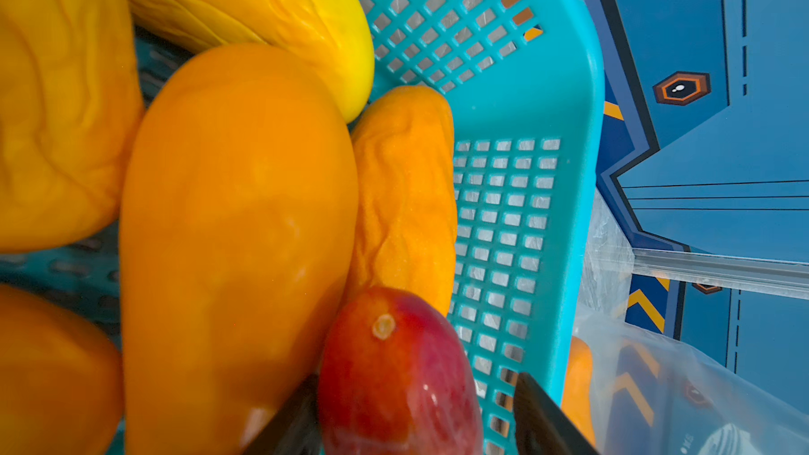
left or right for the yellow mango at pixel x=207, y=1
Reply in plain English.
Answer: To grasp the yellow mango at pixel x=207, y=1, the jaws have to slide left.
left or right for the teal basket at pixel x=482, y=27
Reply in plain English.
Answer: To grasp the teal basket, the jaws have to slide right.
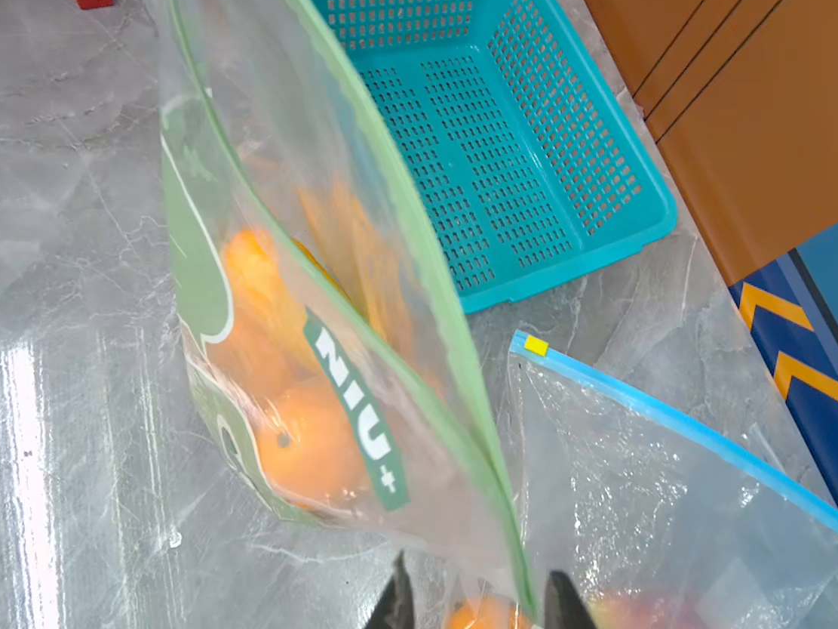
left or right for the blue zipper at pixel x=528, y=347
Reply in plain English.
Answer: To grasp the blue zipper, the jaws have to slide right.
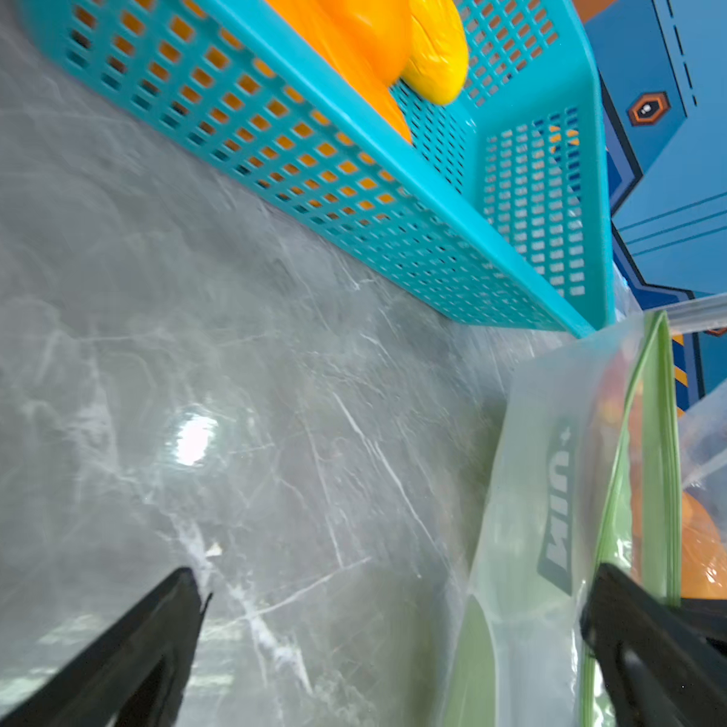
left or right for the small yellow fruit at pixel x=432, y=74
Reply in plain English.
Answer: To grasp the small yellow fruit at pixel x=432, y=74, the jaws have to slide right.
